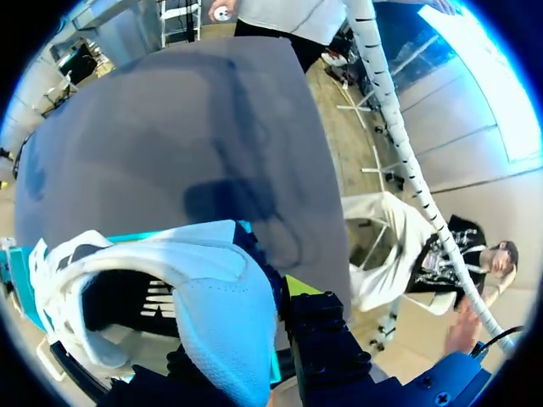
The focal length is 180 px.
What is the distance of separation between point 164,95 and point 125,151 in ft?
0.600

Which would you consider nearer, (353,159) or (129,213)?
(129,213)

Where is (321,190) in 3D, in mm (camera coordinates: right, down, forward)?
(118, -40, 404)

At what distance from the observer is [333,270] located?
1.288 feet

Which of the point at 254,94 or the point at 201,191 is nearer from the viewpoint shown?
the point at 201,191

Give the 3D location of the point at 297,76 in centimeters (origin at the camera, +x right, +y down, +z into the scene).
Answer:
(8.2, -39.5, 43.1)

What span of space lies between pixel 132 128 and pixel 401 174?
1.855 m

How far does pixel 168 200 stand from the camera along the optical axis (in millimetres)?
338

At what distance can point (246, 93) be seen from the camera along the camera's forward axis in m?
0.395

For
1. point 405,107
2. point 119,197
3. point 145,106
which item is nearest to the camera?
point 119,197

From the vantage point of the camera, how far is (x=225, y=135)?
374 mm

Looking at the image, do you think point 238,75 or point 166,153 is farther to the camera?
point 238,75

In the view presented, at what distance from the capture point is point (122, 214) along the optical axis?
312 mm

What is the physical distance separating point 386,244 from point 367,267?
0.274m

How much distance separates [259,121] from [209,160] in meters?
0.151

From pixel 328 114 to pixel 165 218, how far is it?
148.0 cm

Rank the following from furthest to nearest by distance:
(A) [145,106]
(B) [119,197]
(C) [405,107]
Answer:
(C) [405,107] > (A) [145,106] > (B) [119,197]

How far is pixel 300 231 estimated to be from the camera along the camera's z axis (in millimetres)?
385

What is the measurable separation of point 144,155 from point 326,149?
44.4 cm

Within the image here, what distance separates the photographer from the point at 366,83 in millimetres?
1339

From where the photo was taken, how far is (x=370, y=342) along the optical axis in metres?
1.212

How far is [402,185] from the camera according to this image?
132.1 cm

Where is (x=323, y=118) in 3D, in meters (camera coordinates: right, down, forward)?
(0.445, -0.744, 1.313)
